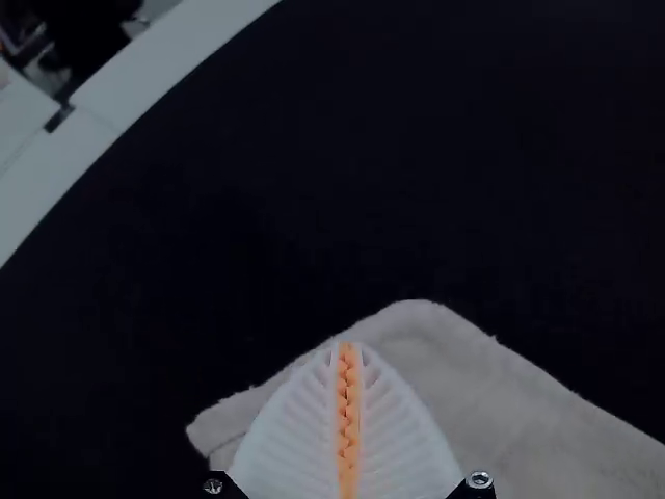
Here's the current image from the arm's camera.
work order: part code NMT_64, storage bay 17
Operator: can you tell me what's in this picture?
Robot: a pale ribbed gripper with orange between its fingers is over a light grey cloth on a dark surface, with a light-coloured curved edge at the upper left.
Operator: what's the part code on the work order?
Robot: the part code is NMT_64.
Operator: What depth does the camera see the spot at (x=107, y=443) at?
Robot: The depth is 237 mm.
Operator: How much distance separates the camera from the towel at (x=468, y=395)?
Robot: 223 mm, roughly.
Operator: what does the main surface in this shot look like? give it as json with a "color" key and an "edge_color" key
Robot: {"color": "black", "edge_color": "light grey"}
